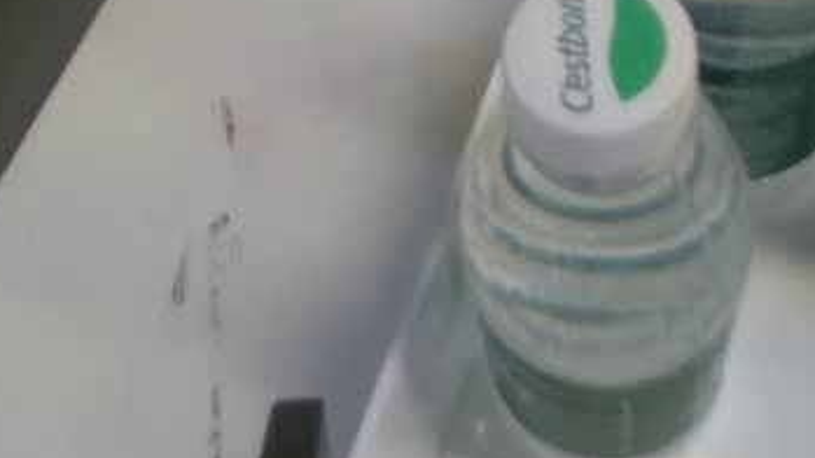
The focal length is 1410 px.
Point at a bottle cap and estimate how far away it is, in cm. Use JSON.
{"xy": [601, 43], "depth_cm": 22.8}
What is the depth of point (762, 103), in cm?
34.1
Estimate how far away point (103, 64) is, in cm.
47.0
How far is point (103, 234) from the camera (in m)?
0.442
